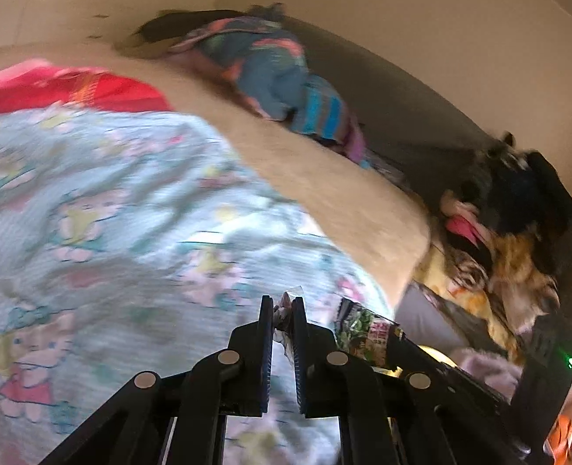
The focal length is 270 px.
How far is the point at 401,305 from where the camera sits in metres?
0.970

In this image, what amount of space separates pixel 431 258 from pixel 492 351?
519mm

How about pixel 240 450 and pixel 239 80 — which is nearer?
pixel 240 450

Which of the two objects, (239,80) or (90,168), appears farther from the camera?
(239,80)

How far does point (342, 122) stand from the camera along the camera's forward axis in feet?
3.454

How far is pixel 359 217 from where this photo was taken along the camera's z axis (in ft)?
2.225

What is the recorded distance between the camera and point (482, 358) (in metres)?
0.648

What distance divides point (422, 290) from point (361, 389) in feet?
3.448

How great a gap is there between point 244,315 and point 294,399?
104 millimetres

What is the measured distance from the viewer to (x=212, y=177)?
434mm

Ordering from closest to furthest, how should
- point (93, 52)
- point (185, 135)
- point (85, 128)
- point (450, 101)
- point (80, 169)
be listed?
point (80, 169) < point (85, 128) < point (185, 135) < point (93, 52) < point (450, 101)

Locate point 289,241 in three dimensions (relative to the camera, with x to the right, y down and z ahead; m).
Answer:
(0.005, 0.014, 0.391)

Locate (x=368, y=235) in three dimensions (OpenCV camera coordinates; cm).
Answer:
(19.8, 0.7, 62.3)

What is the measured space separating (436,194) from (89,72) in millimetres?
1626

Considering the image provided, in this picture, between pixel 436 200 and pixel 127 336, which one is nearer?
pixel 127 336

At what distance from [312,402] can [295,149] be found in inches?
33.63

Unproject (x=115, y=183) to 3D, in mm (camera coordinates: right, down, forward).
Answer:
(-224, -66, 299)

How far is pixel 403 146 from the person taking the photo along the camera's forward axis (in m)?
1.397

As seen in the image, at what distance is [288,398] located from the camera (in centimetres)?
21.8

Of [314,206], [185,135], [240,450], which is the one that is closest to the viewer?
[240,450]

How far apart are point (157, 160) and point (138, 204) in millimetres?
142

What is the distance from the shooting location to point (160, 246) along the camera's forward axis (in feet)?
0.926

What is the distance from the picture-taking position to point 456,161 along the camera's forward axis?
1.253m
